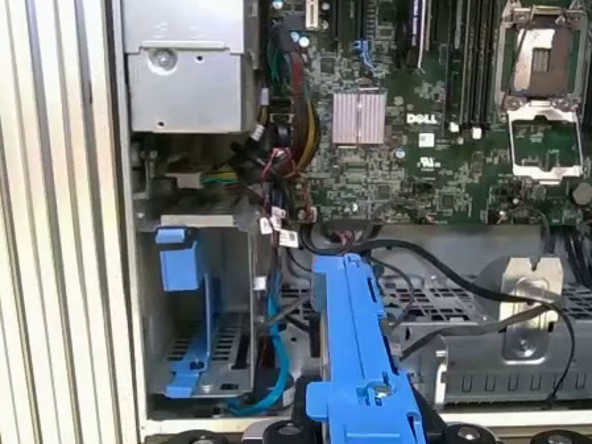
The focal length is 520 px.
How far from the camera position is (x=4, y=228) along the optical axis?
505 millimetres

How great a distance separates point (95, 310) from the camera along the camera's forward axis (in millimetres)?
520

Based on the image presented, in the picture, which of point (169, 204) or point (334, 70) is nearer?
point (169, 204)

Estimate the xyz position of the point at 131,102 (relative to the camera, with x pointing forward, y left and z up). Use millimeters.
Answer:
(308, 96, 70)

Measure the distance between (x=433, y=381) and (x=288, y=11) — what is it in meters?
0.314

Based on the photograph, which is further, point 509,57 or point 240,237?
point 509,57

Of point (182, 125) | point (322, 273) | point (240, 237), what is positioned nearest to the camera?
point (322, 273)

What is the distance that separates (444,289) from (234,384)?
22.8 cm

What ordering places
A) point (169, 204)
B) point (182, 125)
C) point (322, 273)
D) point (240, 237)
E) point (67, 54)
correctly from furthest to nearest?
point (67, 54) > point (240, 237) > point (169, 204) > point (182, 125) > point (322, 273)

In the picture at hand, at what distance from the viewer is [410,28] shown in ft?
1.224

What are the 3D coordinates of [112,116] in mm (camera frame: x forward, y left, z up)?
(306, 105, 61)

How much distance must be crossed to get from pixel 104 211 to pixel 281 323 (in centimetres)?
21.8

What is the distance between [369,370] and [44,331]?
485mm

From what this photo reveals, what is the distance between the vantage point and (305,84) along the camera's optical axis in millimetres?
382

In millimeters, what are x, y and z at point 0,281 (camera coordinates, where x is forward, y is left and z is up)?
(514, 288, -58)

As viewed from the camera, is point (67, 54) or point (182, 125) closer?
point (182, 125)

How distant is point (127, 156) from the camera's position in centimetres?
30.9

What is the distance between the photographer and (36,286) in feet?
1.692

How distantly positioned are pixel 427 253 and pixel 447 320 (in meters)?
0.092

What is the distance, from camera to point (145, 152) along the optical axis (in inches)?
13.25

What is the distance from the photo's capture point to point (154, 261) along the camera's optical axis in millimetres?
357

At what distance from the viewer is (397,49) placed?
0.420 m

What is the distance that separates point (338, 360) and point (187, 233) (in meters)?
0.219
